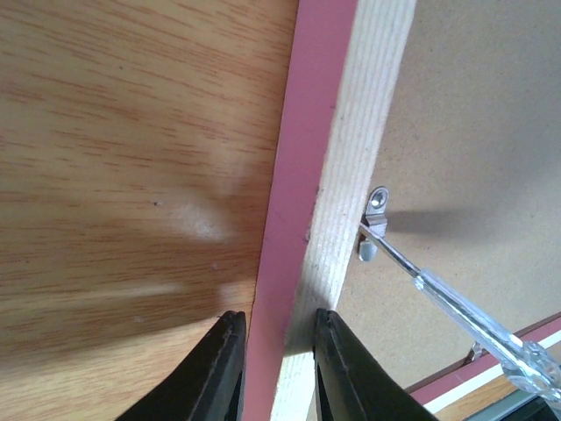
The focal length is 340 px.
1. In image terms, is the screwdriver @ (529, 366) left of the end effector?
No.
